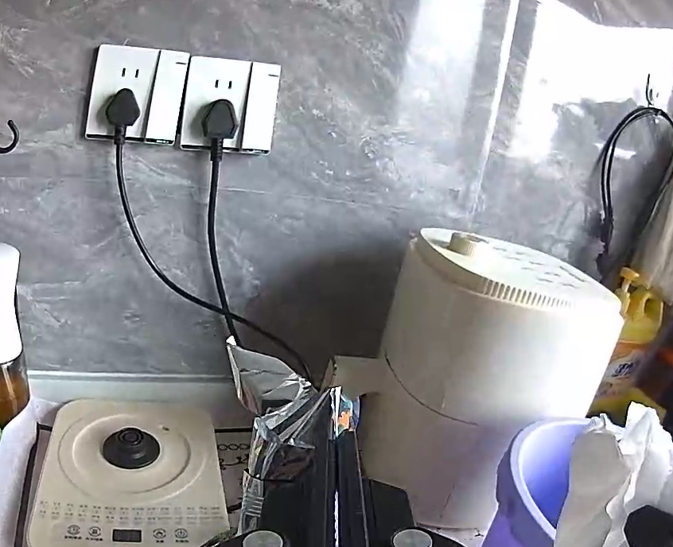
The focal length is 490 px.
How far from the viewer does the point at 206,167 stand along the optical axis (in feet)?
1.486

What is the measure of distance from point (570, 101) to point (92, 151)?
1.872 ft

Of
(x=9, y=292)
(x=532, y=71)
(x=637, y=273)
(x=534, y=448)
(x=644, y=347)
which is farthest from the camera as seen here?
(x=644, y=347)

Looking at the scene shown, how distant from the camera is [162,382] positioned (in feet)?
1.656

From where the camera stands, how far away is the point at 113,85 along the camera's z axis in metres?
0.388

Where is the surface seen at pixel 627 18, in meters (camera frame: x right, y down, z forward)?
(0.422, -0.386, 0.554)

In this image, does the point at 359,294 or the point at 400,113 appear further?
the point at 359,294

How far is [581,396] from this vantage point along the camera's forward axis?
397 mm

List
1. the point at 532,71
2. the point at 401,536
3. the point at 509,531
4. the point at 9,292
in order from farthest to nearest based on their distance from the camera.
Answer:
the point at 532,71, the point at 9,292, the point at 509,531, the point at 401,536

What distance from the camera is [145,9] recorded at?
0.379m

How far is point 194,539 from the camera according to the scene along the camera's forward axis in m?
0.334

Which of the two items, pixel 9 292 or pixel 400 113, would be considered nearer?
pixel 9 292

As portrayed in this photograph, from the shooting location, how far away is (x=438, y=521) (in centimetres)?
41.8

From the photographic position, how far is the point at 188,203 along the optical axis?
460 millimetres

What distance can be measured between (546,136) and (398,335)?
1.125ft

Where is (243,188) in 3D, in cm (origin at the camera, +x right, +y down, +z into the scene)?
(-9.2, -8.6, 47.5)

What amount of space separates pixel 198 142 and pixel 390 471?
0.360 meters

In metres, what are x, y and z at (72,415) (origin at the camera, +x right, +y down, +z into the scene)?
(-0.274, 0.141, 0.438)

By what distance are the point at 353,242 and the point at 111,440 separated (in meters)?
0.327

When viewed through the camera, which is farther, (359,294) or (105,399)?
(359,294)

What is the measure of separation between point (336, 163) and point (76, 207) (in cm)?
26.3

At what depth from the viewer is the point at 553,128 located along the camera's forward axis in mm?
575

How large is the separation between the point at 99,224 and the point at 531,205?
0.513m
